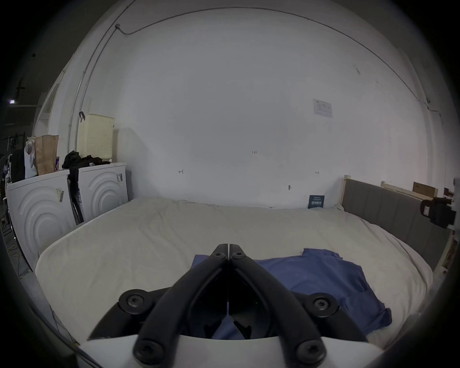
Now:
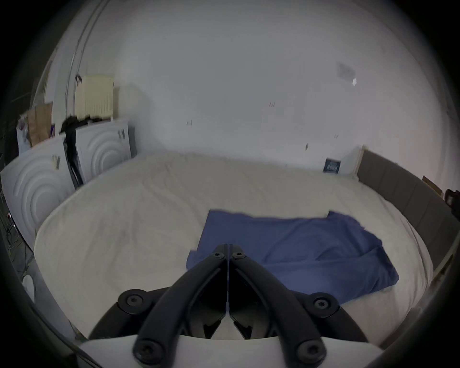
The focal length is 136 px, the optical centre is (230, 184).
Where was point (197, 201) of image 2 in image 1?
[186, 246]
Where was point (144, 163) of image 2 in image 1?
[140, 208]
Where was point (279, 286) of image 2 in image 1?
on the gripper
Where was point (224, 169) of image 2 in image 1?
[211, 217]
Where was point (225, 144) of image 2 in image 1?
[214, 191]
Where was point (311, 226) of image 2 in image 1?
[285, 264]
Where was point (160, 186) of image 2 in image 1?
[155, 232]
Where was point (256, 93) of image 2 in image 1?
[240, 142]
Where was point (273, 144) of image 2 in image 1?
[257, 189]
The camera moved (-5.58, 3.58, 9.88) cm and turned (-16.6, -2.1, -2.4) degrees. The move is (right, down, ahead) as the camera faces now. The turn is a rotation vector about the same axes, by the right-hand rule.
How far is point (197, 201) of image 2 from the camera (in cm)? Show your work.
In image 1: (186, 246)
Lens distortion: too large to triangulate
Estimated depth ~ 47.3 cm
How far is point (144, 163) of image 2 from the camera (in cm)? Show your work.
In image 1: (140, 208)
Lens distortion: too large to triangulate
Estimated depth ~ 77.2 cm
